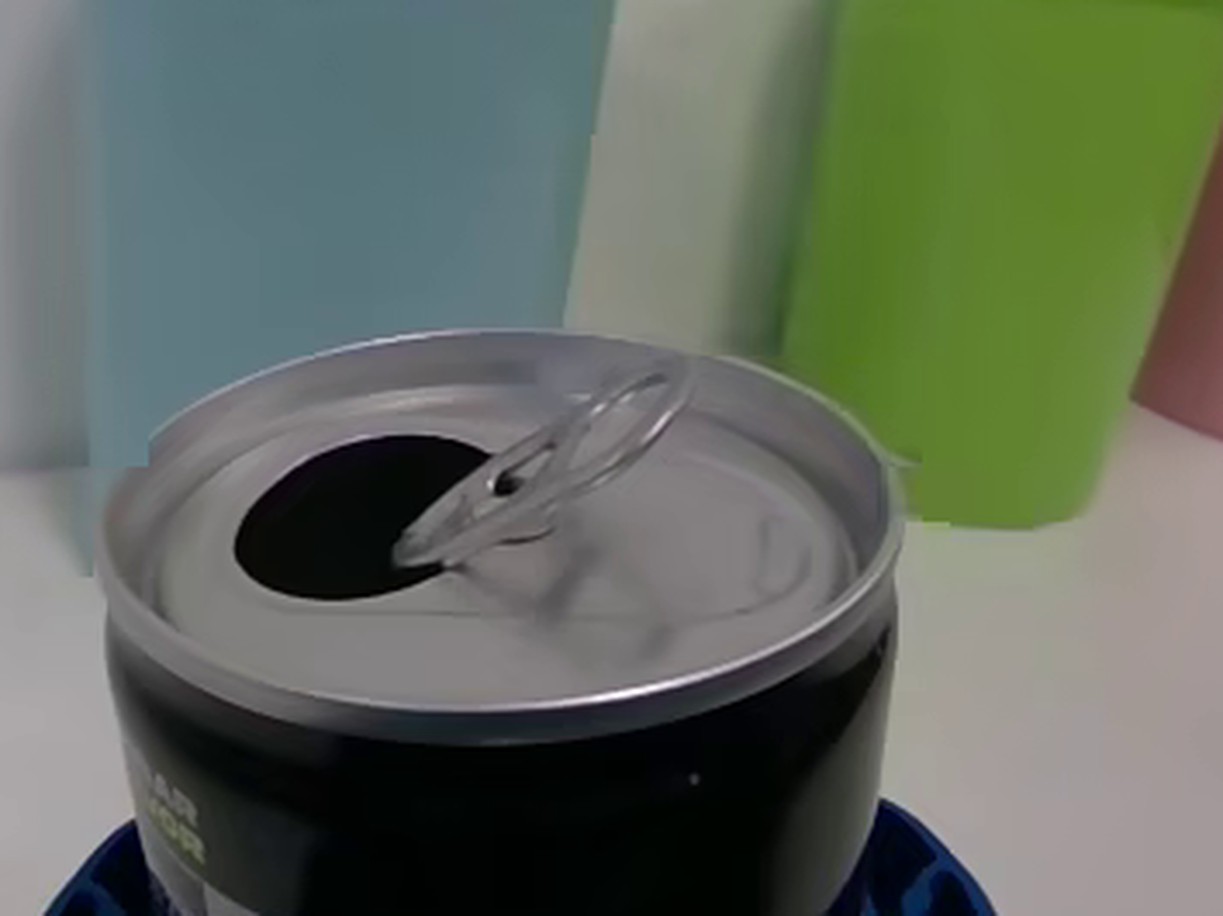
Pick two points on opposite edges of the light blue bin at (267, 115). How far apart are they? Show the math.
True size ≈ 14.0 cm
Edge pixels: (91, 179), (585, 179)
Size in pixels = 585 - 91 = 494 px
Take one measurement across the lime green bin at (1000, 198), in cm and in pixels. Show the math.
True size ≈ 14.6 cm
Edge pixels: (811, 200), (1176, 262)
Size in pixels = √((1176 - 811)² + (262 - 200)²) = 370 px
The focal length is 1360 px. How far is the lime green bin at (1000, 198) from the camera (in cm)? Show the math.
Depth = focal length · true size / size in pixels = 1360 · 14.6 / 370 = 53.7 cm
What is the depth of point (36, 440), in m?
0.509
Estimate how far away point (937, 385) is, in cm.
54.3
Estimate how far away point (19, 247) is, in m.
0.479
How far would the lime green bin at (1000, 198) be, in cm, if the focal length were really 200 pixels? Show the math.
Depth = focal length · true size / size in pixels = 200 · 14.6 / 370 = 7.9 cm
